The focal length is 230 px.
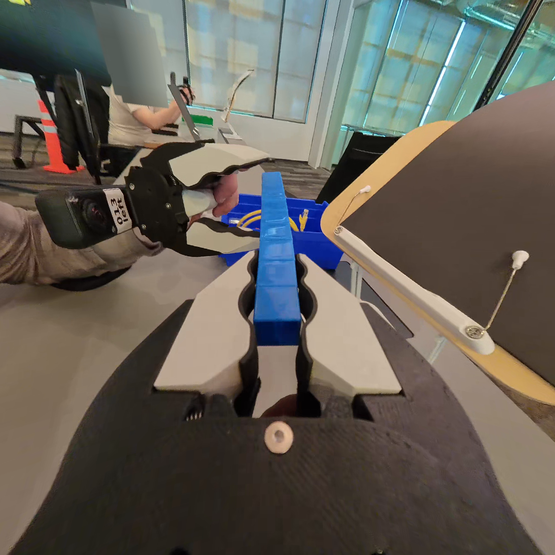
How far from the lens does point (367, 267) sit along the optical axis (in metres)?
0.299

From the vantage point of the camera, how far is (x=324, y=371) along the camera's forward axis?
2.67 inches

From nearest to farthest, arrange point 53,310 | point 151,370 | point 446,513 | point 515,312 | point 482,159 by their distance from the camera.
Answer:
point 446,513
point 151,370
point 515,312
point 482,159
point 53,310

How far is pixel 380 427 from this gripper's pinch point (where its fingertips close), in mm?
114

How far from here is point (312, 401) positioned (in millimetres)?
294

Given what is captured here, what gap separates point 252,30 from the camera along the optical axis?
379.1 cm

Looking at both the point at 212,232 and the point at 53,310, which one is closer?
the point at 212,232

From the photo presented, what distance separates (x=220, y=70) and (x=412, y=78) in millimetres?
3751

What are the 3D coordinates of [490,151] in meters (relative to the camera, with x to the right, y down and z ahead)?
(0.260, -0.154, 0.284)

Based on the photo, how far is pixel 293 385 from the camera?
32.4 centimetres

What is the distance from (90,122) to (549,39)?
20.558ft

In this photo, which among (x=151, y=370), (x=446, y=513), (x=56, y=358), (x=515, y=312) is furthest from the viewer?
(x=56, y=358)

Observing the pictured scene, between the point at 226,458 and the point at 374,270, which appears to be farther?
the point at 374,270

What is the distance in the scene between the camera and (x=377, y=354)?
0.073 meters

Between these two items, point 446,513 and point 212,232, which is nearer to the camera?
point 446,513

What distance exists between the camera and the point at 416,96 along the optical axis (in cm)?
485.1

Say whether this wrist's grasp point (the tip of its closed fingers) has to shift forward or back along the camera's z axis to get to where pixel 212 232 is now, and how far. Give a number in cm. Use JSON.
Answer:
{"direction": "forward", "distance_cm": 7.8}

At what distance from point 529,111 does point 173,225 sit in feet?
1.519

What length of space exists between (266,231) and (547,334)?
234mm

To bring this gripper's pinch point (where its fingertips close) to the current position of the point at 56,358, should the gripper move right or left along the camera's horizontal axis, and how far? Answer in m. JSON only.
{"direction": "left", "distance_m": 0.294}

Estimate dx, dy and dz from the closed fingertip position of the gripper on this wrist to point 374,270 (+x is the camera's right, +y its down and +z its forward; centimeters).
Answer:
(11.9, 0.6, 13.3)

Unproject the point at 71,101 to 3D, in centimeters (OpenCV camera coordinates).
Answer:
(-142.2, -121.3, 160.5)

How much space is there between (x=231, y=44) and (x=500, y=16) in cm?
448.5

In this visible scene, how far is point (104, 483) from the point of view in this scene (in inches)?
1.70

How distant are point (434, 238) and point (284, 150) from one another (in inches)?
211.09

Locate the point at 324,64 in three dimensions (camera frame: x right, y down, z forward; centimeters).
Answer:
(86.6, -390.4, 426.4)

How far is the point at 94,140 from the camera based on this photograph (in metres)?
1.573
